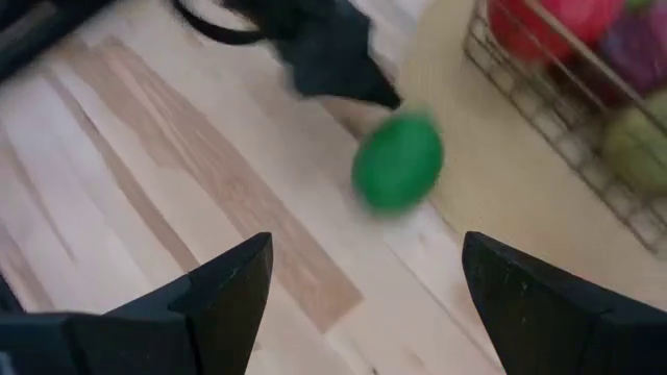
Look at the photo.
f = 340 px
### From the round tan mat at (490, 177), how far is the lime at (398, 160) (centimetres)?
10.3

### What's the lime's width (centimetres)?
7.6

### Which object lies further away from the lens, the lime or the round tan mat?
round tan mat

